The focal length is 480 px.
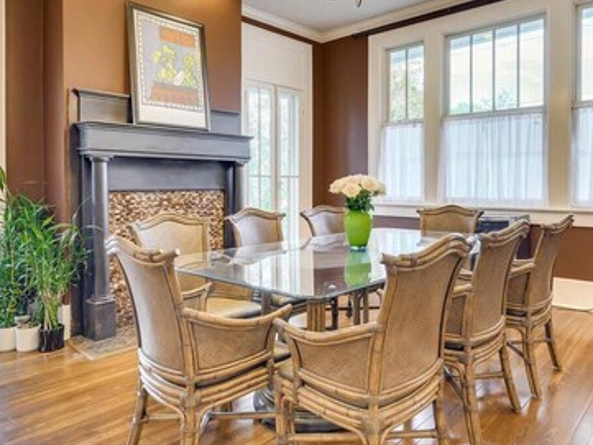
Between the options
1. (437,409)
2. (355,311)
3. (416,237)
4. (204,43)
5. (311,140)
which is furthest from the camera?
(311,140)

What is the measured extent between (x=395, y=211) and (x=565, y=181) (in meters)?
1.95

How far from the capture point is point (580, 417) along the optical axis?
2255mm

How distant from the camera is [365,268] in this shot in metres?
2.21

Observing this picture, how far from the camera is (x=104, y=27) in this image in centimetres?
382

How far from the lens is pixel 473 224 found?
351 cm

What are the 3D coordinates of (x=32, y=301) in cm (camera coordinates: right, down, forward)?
(-189, 56, 371)

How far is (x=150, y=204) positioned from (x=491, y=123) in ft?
11.0

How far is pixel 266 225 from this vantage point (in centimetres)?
347

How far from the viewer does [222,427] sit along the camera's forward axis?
241 centimetres

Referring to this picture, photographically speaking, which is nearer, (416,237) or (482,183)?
(416,237)

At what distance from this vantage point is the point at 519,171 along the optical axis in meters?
4.43

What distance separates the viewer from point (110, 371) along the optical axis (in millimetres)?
3154

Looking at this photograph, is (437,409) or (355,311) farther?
(355,311)

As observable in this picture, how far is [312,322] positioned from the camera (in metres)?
2.30

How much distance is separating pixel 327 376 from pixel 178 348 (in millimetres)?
540

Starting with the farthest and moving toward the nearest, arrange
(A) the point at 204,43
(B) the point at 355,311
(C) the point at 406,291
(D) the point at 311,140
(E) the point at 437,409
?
(D) the point at 311,140
(A) the point at 204,43
(B) the point at 355,311
(E) the point at 437,409
(C) the point at 406,291

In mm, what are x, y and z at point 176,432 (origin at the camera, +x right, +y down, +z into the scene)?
(-547, 983, 2363)

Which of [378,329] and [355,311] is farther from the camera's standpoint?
[355,311]

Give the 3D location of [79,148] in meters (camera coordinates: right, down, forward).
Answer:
(-1.58, -0.56, 3.69)

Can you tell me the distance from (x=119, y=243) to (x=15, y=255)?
2167 millimetres

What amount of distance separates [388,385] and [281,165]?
446 centimetres

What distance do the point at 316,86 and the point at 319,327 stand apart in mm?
4521
